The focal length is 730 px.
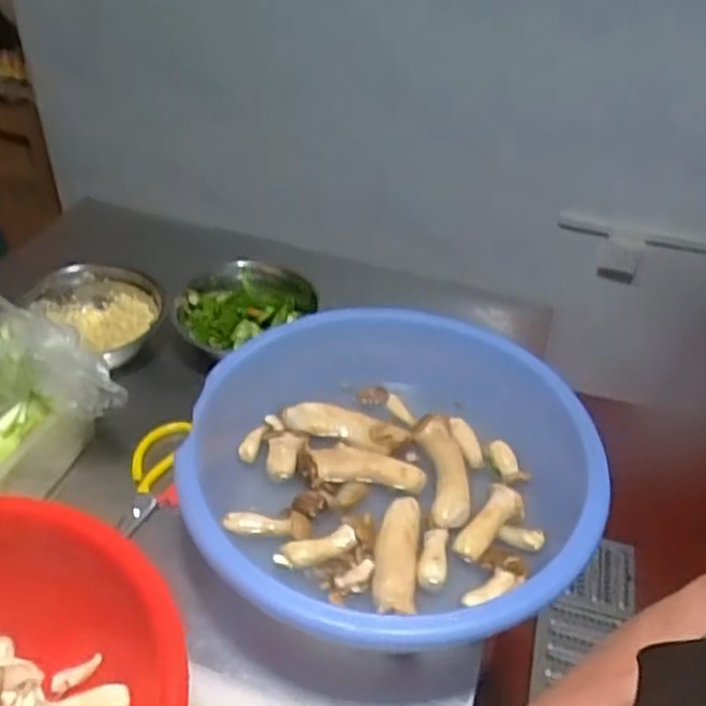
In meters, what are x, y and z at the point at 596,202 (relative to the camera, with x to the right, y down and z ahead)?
(0.424, -0.263, 1.277)

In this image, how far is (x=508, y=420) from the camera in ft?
2.523

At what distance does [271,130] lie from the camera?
4.383 feet

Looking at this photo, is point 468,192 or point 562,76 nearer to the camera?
point 562,76

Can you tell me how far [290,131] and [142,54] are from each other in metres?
0.293

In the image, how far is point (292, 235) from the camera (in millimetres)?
1805

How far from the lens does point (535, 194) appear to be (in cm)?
140.6

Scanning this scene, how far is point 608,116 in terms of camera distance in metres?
1.116

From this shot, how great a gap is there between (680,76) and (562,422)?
0.609 meters

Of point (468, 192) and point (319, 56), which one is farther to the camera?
point (468, 192)

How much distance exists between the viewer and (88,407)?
69.3 cm

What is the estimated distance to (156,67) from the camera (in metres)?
1.166

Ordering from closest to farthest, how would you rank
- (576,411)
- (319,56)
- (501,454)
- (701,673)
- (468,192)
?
(701,673)
(576,411)
(501,454)
(319,56)
(468,192)

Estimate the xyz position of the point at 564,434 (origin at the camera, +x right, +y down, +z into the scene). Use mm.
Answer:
(201, 77, 693)

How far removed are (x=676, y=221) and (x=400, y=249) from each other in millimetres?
657

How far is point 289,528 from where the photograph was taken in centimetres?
67.8

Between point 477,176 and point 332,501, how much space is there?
0.901 m

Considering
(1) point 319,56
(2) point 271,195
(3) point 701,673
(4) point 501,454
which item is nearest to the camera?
(3) point 701,673

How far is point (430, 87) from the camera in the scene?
1037 millimetres

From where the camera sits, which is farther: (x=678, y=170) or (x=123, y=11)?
(x=678, y=170)

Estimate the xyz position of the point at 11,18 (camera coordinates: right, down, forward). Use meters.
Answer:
(-0.675, -0.660, 1.444)

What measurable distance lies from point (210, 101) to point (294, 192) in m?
0.431

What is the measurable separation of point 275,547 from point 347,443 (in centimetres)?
13.3
